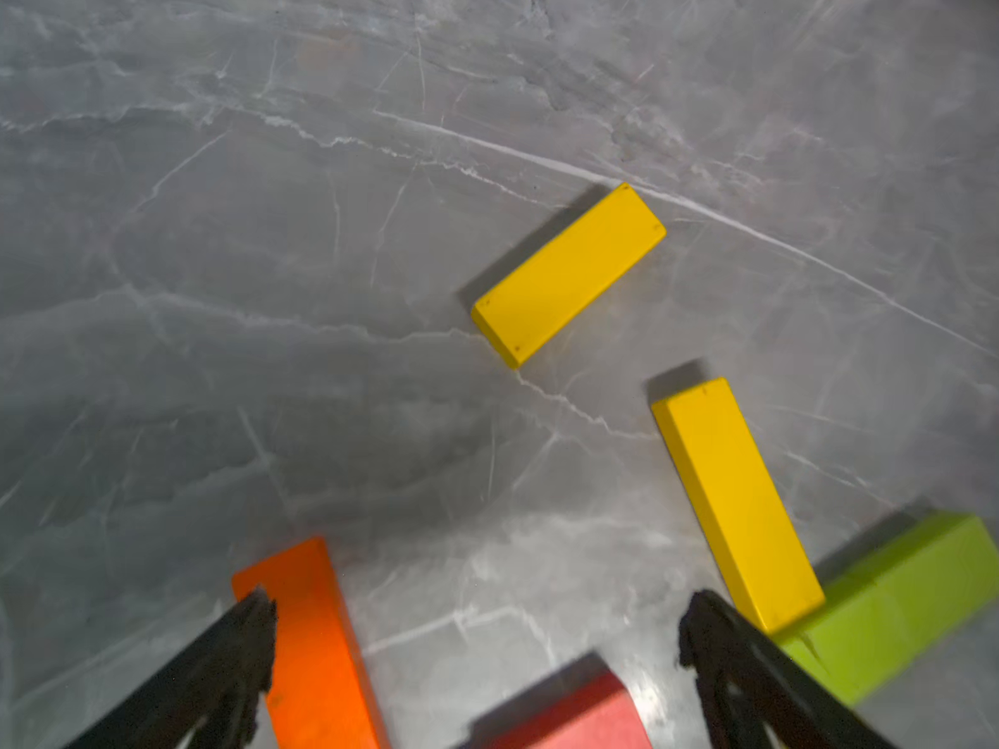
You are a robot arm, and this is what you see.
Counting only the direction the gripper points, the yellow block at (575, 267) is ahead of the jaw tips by 118 mm.
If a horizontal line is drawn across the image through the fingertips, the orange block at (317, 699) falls below it.
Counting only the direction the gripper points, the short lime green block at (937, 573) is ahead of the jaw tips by 59 mm.
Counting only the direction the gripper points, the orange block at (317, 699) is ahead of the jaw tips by 16 mm.
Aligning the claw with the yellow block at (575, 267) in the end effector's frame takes 37 mm to the right and 43 mm up.
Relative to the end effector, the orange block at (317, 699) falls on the left.
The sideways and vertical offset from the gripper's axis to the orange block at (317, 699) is 56 mm to the left and 65 mm down.
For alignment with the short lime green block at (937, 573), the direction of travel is right.
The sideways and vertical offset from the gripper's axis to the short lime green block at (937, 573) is 186 mm to the right and 61 mm down.
